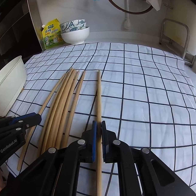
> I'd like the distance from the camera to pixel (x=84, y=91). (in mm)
~172 mm
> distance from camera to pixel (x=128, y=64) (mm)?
~220 mm
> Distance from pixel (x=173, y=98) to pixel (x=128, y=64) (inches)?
~5.5 in
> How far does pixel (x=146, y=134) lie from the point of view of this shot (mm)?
~109 mm
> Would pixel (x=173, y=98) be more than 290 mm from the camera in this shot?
no
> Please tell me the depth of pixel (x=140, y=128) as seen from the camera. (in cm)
~11.7 cm
